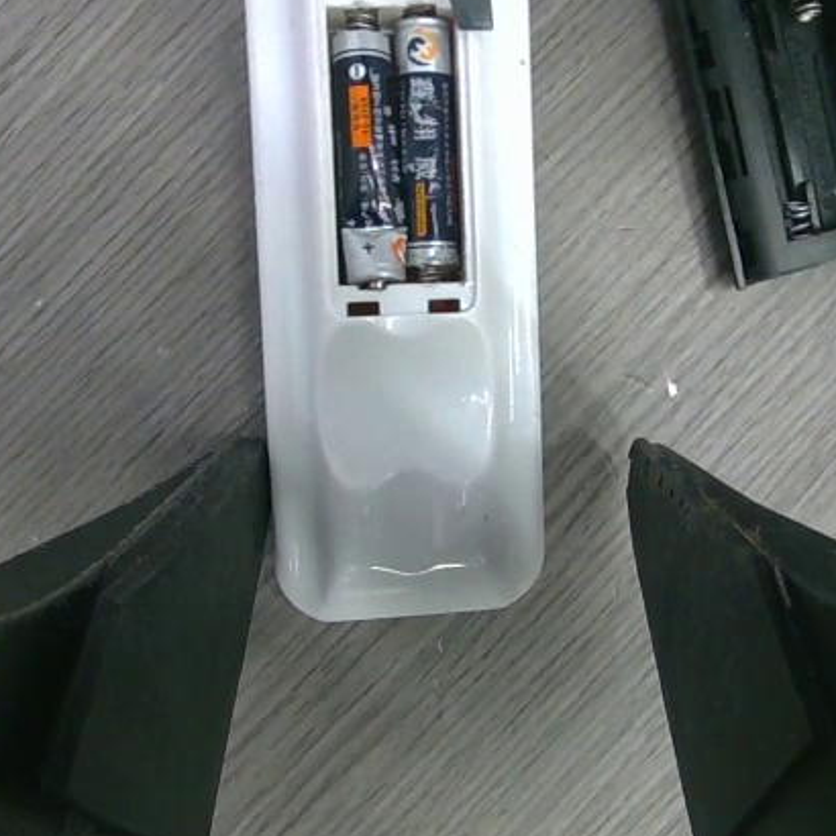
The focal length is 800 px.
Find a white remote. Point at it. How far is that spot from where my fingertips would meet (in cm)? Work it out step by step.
Where the fingertips would meet: at (448, 461), depth ≈ 14.9 cm
White remote: at (406, 423), depth ≈ 13.9 cm
Forward = object depth - fingertip depth = 13.9 - 14.9 = -1.0 cm
Right of the fingertips ≈ -0.7 cm
Down from the fingertips ≈ -0.8 cm
Total distance = √(forward² + right² + down²) = √((-1.0)² + (-0.7)² + (-0.8)²) = 1.5 cm
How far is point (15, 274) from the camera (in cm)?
14.5
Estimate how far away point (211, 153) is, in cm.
14.8
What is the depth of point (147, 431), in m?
0.150
